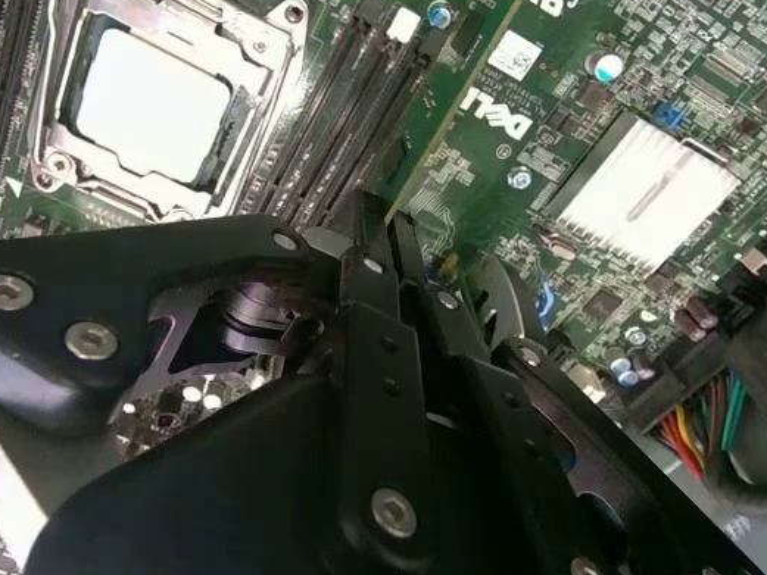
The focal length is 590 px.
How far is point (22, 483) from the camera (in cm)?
6.5
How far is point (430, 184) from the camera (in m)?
0.206
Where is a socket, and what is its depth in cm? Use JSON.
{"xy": [152, 93], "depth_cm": 18.6}
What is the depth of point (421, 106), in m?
0.182
